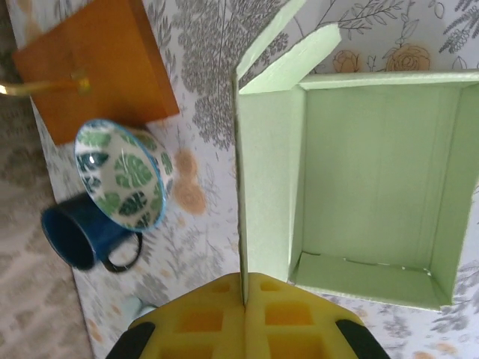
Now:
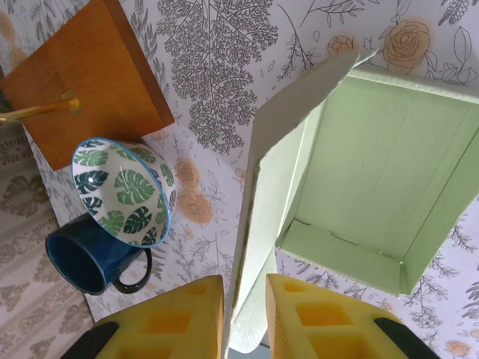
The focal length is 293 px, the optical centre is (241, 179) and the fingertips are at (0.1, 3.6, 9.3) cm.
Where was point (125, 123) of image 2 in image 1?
[131, 108]
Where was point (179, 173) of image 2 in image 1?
[179, 163]
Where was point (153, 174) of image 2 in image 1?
[153, 161]
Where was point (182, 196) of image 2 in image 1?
[179, 185]
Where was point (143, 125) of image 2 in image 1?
[148, 112]
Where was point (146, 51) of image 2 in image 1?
[159, 41]
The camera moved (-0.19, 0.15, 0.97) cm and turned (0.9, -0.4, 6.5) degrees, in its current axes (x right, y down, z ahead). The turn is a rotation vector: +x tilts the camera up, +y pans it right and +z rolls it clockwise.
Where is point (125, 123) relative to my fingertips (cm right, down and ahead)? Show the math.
Match in image 1: (131, 108)
Lens distortion: small
Without the rotation = (131, 108) rotated by (-0.9, 0.4, -6.5) degrees = (127, 126)
Shift in y = 126 - 123 = 3 px, too small to triangulate
Depth by eye: about 29.0 cm
Right of the camera = (x - centre x) * depth / focal length = (125 - 241) * 29.0 / 293 = -11.5 cm
Down from the camera = (y - centre y) * depth / focal length = (123 - 179) * 29.0 / 293 = -5.5 cm
From the fingertips = (right, down, depth) - fingertips = (-11.5, -5.5, 29.0) - (0.1, 3.6, 9.3) = (-11.6, -9.1, 19.7) cm
Would closing now pinch that exact spot? no
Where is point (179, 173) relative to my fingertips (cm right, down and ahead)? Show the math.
Match in image 1: (179, 163)
Lens distortion: small
Without the rotation = (179, 163) rotated by (-0.9, 0.4, -6.5) degrees = (180, 175)
Shift in y = 175 - 173 = 2 px, too small to triangulate
Depth by eye: about 31.5 cm
Right of the camera = (x - centre x) * depth / focal length = (179 - 241) * 31.5 / 293 = -6.7 cm
Down from the camera = (y - centre y) * depth / focal length = (173 - 179) * 31.5 / 293 = -0.6 cm
From the fingertips = (right, down, depth) - fingertips = (-6.7, -0.6, 31.5) - (0.1, 3.6, 9.3) = (-6.8, -4.2, 22.2) cm
Would closing now pinch that exact spot? no
